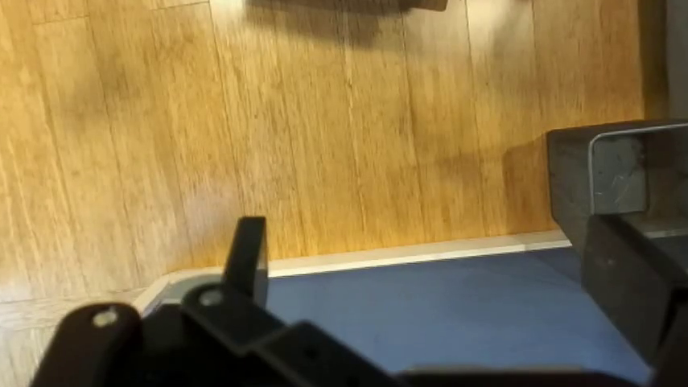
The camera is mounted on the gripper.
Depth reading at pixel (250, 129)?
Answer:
4.3 ft
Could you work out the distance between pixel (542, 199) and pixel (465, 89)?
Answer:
1.0 ft
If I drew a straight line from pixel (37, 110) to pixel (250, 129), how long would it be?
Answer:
1.6 ft
